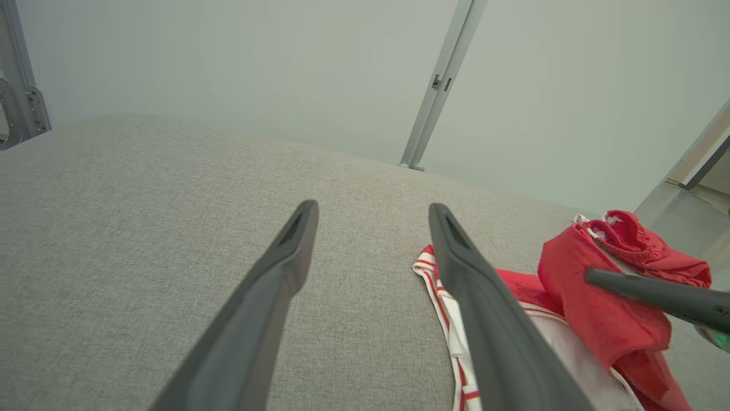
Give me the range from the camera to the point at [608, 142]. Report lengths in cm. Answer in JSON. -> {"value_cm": 86.9}
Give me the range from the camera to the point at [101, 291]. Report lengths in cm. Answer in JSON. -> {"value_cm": 18.1}
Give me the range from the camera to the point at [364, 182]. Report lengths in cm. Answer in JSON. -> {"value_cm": 38.6}
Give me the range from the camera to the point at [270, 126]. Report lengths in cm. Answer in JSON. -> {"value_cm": 72.8}
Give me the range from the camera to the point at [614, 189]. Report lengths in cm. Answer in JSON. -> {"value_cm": 98.2}
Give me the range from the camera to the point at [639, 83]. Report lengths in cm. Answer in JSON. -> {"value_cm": 77.3}
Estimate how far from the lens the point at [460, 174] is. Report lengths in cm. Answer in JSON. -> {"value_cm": 87.8}
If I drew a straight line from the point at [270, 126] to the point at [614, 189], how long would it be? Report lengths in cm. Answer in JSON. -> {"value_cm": 119.3}
